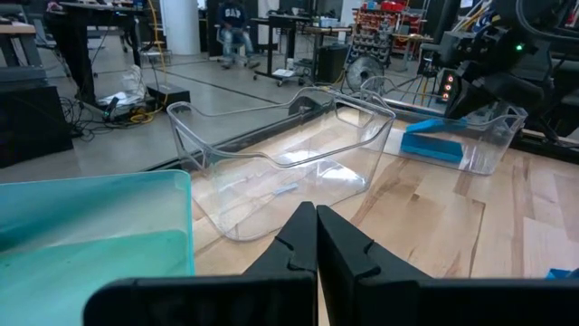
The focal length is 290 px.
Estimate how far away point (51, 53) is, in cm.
301.6
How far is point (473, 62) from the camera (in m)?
0.42
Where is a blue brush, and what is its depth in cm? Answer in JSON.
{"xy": [443, 149], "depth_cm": 50.3}
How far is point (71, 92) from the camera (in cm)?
272.5
